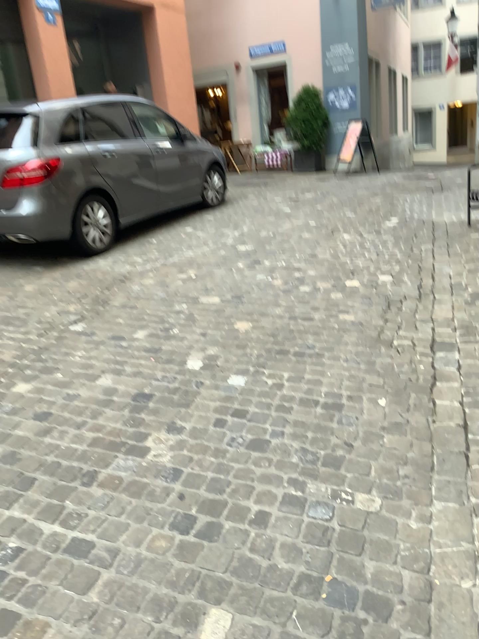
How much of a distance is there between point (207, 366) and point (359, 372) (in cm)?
84

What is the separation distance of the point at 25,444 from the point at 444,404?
1.95m

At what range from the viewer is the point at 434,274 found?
14.1 feet

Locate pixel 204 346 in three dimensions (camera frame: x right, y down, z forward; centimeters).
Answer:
(-21, 21, 323)

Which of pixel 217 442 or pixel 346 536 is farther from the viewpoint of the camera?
pixel 217 442

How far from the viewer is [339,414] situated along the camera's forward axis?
2.48 meters

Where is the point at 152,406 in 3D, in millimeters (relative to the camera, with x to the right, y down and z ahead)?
(-426, 466, 2617)

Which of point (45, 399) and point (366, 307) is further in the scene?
point (366, 307)

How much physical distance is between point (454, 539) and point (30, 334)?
286 centimetres

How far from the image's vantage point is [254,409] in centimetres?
256

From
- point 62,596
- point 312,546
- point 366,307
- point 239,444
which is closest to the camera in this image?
point 62,596

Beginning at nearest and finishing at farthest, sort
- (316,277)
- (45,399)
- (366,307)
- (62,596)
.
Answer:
(62,596), (45,399), (366,307), (316,277)

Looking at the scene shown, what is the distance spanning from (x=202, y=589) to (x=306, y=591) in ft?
1.05

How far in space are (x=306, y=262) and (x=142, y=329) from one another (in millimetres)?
1893

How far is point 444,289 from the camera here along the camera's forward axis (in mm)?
3961

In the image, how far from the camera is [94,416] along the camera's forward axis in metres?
2.56

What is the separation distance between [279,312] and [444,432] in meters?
1.60

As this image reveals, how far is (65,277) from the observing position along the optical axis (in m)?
4.95

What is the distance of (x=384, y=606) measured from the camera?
1547 millimetres

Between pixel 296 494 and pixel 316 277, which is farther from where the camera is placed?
pixel 316 277

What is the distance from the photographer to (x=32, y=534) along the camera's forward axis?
188 centimetres

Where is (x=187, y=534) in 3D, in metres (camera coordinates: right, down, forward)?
(-0.18, 0.77, 1.84)

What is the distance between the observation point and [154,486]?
2.07m
